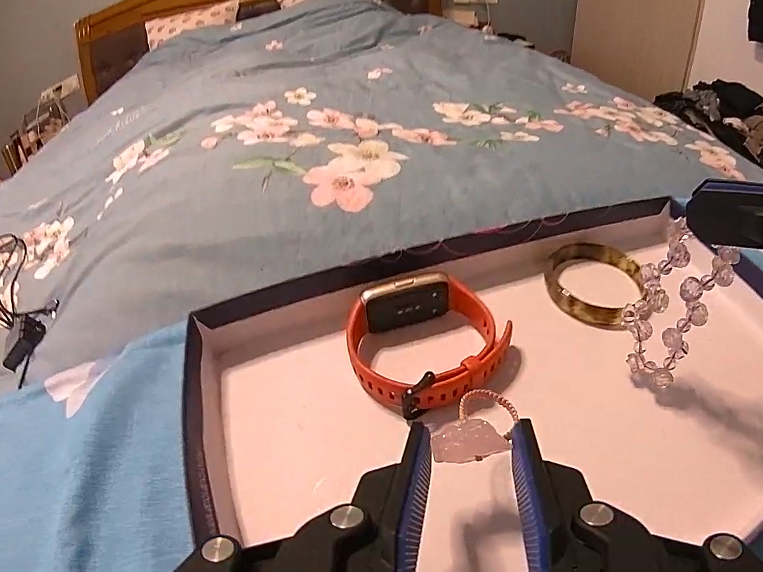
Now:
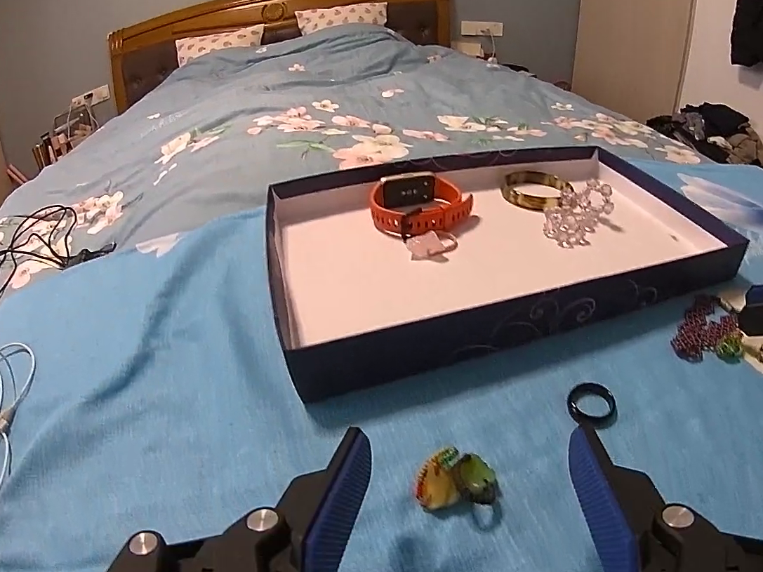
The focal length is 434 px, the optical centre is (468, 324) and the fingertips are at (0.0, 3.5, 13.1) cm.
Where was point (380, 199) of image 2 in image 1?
[362, 329]
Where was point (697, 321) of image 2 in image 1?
out of view
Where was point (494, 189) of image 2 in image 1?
[535, 278]
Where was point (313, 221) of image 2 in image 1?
[267, 359]
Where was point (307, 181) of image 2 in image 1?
[249, 298]
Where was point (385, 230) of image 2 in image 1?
[378, 398]
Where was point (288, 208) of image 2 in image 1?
[226, 339]
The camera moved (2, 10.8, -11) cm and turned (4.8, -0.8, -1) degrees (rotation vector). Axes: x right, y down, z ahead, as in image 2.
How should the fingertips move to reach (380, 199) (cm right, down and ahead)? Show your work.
Same point in image 1: (362, 329)
Lens distortion: small
Without the rotation = (362, 329) rotated by (-4.8, 0.8, 1) degrees = (368, 364)
Disparity in y = 364 - 199 = 165 px
Pixels from centre = 364 - 324 = 40 px
Depth = (focal length × move down - pixels from centre × move ahead) / disparity = (434 × 10.8 - 40 × (-11)) / 165 = (4687.2 - (-440)) / 165 = 5127.2 / 165 = 31.1 cm
Right of the camera ≈ -6.7 cm
Down from the camera ≈ -9.3 cm
From the fingertips = (right, down, depth) - fingertips = (-6.7, -9.3, 31.1) - (0.0, 3.5, 13.1) = (-6.7, -12.8, 18.0) cm
Between the fingers? no
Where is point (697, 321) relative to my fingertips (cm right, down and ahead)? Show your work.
Same point in image 1: out of view, so can't triangulate
Depth by eye ≈ 23.4 cm
Right of the camera ≈ 13.7 cm
Down from the camera ≈ -0.2 cm
From the fingertips = (right, down, depth) - fingertips = (13.7, -0.2, 23.4) - (0.0, 3.5, 13.1) = (13.7, -3.7, 10.3) cm
Between the fingers? no
